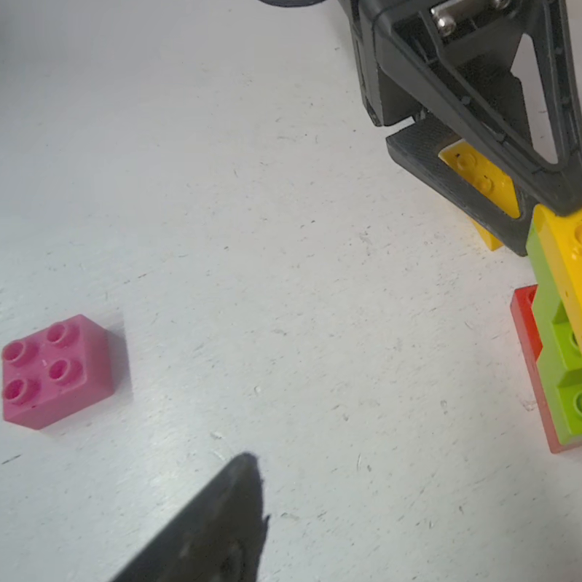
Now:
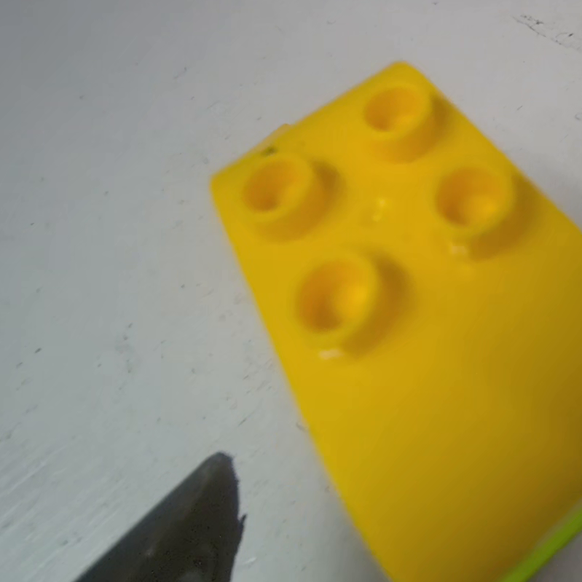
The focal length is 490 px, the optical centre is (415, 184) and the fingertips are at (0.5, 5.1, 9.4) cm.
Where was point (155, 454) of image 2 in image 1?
[382, 307]
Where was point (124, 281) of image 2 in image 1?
[366, 197]
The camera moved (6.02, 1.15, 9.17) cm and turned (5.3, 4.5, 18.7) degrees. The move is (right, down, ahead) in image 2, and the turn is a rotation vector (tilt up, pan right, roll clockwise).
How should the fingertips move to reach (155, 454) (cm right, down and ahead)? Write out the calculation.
Same point in image 1: (382, 307)
Lens distortion: small
With the camera's turn undone = (382, 307) rotated by (-5.3, -4.5, -18.7) degrees = (392, 367)
Disparity in x = 392 − 155 = 237 px
Pixels from centre = 392 − 415 = -23 px
Depth = (focal length × move right − pixels from centre × move ahead) / disparity = (490 × 6.02 − (-23) × 9.17) / 237 = (2949.8 − (-210.91)) / 237 = 3160.71 / 237 = 13.3 cm
Right of the camera ≈ -7.1 cm
Down from the camera ≈ 6.9 cm
Offset = (right, down, depth) − fingertips = (-7.1, 6.9, 13.3) − (0.5, 5.1, 9.4) = (-7.6, 1.8, 3.9) cm
Between the fingers? no
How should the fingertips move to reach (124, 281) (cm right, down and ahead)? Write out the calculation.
Same point in image 1: (366, 197)
Lens distortion: small
With the camera's turn undone = (366, 197) rotated by (-5.3, -4.5, -18.7) degrees = (341, 264)
Disparity in x = 341 − 124 = 217 px
Pixels from centre = 341 − 415 = -74 px
Depth = (focal length × move right − pixels from centre × move ahead) / disparity = (490 × 6.02 − (-74) × 9.17) / 217 = (2949.8 − (-678.58)) / 217 = 3628.38 / 217 = 16.7 cm
Right of the camera ≈ -10.0 cm
Down from the camera ≈ 3.1 cm
Offset = (right, down, depth) − fingertips = (-10.0, 3.1, 16.7) − (0.5, 5.1, 9.4) = (-10.5, -2.0, 7.3) cm
Between the fingers? no
